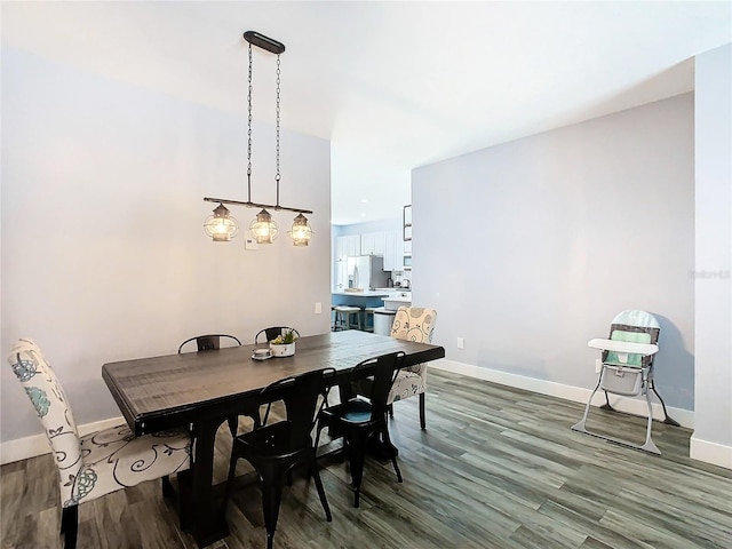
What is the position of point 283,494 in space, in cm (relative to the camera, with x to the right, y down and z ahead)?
(-51, 136, 230)

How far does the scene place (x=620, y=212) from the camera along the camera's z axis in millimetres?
3623

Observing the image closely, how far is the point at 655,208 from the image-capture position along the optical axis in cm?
342

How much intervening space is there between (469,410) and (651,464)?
143 centimetres

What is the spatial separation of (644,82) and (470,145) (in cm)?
183

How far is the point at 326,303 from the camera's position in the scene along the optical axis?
4.49 metres

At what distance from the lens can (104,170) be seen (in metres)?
3.05

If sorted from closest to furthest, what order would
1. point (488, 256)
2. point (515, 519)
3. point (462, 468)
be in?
point (515, 519) < point (462, 468) < point (488, 256)

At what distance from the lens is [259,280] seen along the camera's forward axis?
12.9ft

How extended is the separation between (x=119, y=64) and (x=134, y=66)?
0.10 meters

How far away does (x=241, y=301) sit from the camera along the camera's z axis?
3801mm

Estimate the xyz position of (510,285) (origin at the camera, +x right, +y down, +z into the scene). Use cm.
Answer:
(173, 13, 446)

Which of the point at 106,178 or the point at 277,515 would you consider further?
the point at 106,178

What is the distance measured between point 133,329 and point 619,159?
187 inches

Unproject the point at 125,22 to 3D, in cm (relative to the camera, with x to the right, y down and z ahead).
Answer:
(-152, -159, 235)

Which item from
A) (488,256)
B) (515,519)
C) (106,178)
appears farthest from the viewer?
(488,256)

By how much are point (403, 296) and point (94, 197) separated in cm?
542

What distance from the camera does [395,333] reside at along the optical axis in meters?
3.65

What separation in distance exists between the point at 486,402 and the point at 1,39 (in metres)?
4.99

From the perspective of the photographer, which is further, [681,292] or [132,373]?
[681,292]

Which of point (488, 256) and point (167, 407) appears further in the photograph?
point (488, 256)

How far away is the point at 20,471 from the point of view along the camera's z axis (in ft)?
8.32

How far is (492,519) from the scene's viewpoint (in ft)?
6.80
